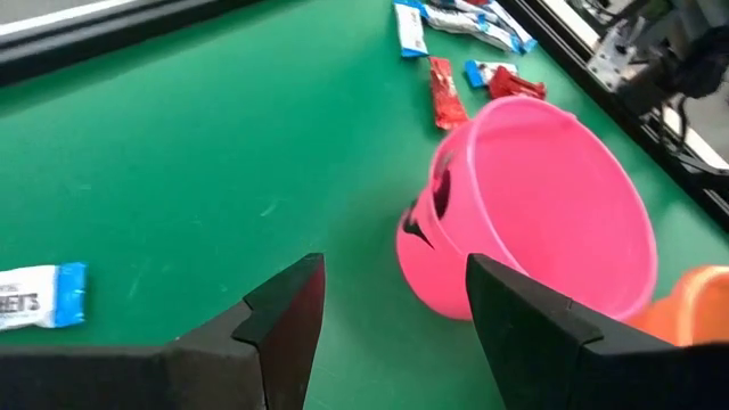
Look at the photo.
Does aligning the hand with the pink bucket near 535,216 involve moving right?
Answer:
Yes
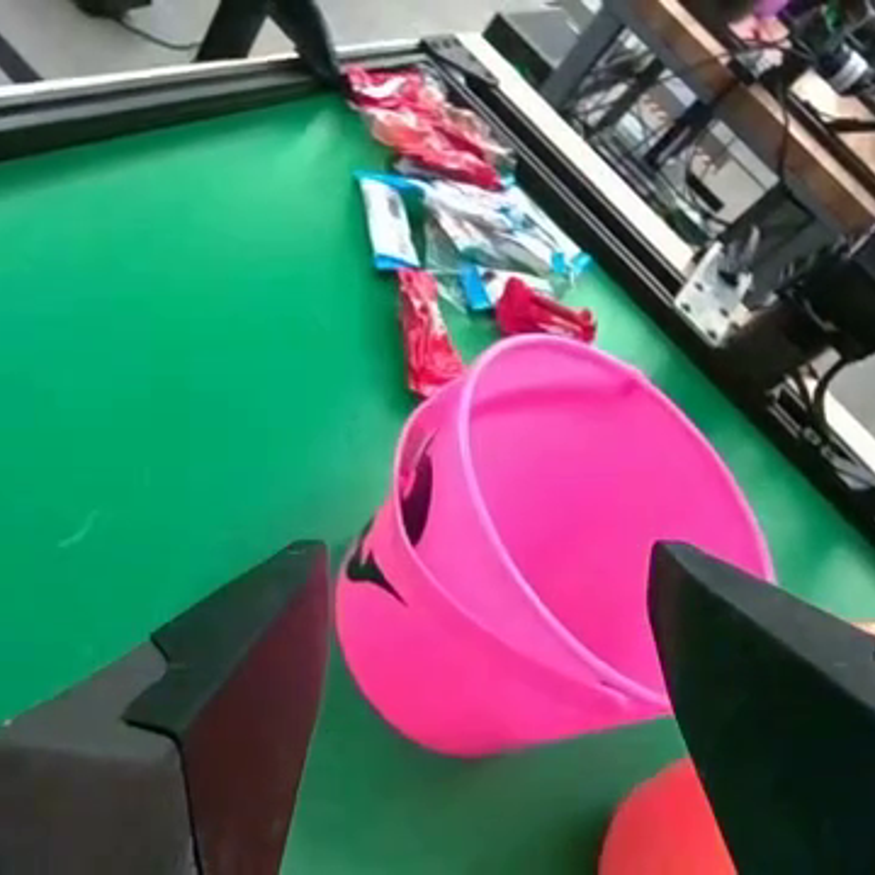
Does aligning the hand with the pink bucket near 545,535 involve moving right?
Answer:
Yes
